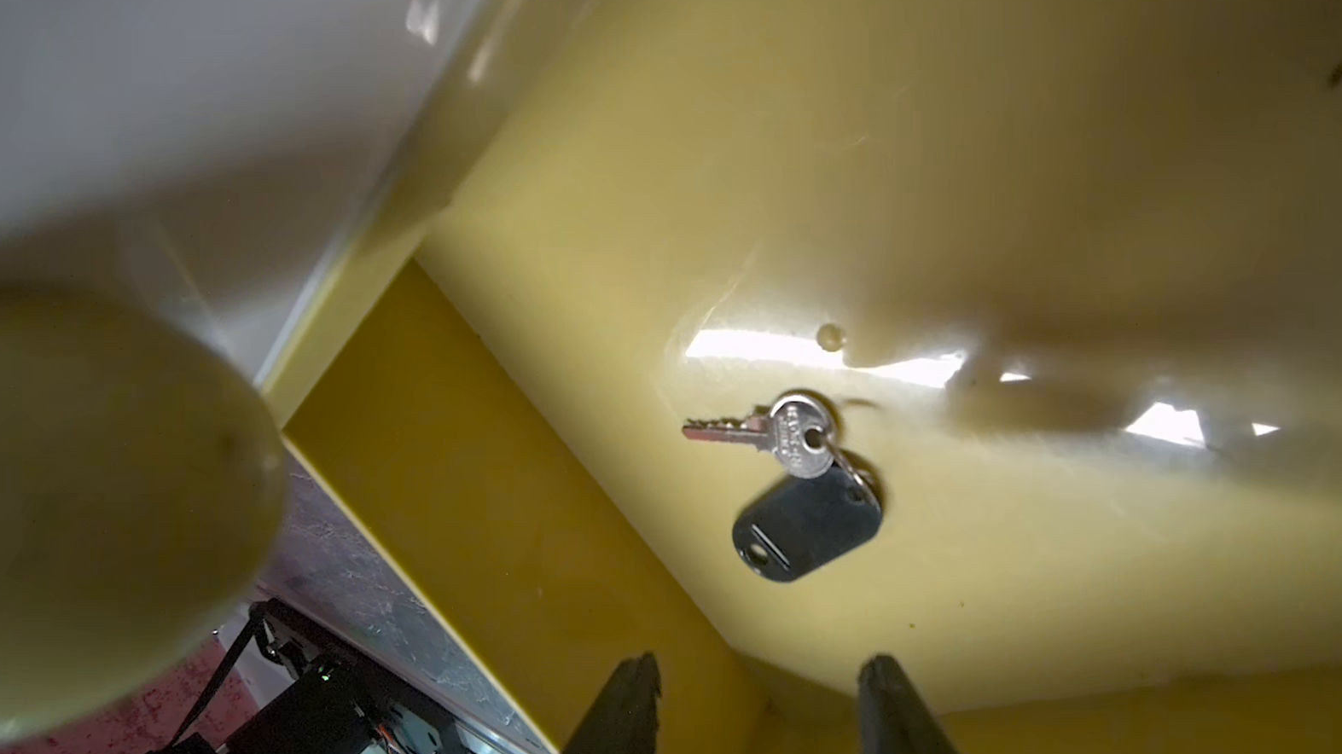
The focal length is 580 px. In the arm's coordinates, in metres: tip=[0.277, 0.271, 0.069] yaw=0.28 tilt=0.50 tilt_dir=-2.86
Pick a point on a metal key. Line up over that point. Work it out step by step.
Metal key: at (790, 432)
Spot straight below the gripper: (854, 510)
Offset right in the picture ≈ -0.016 m
Offset up in the picture ≈ 0.015 m
Picture right, in the arm's axes = (cos(yaw), sin(yaw)) = (cos(0.28), sin(0.28)) = (0.961, 0.276)
Picture up, in the arm's axes = (-sin(yaw), cos(yaw)) = (-0.276, 0.961)
Move = offset right × picture right + offset up × picture up = -0.016 × (0.961, 0.276) + 0.015 × (-0.276, 0.961) = (-0.020, 0.010) m
Target = tip + move = (0.277, 0.271) + (-0.020, 0.010) = (0.257, 0.281) m
Distance to move = √((-0.020)² + 0.010²) = 0.022 m
Lined up to begin with (within 0.02 m)? 0.022 ≥ 0.02, so no
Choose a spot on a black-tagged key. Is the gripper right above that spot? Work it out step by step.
Black-tagged key: at (819, 517)
Spot straight below the gripper: (854, 510)
Offset right in the picture ≈ -0.008 m
Offset up in the picture ≈ -0.005 m
Picture right, in the arm's axes = (cos(yaw), sin(yaw)) = (cos(0.28), sin(0.28)) = (0.961, 0.276)
Picture up, in the arm's axes = (-sin(yaw), cos(yaw)) = (-0.276, 0.961)
Move = offset right × picture right + offset up × picture up = -0.008 × (0.961, 0.276) + (-0.005) × (-0.276, 0.961) = (-0.006, -0.007) m
Target = tip + move = (0.277, 0.271) + (-0.006, -0.007) = (0.271, 0.264) m
Distance to move = √((-0.006)² + (-0.007)²) = 0.009 m
Lined up (within 0.02 m)? 0.009 < 0.02, so yes
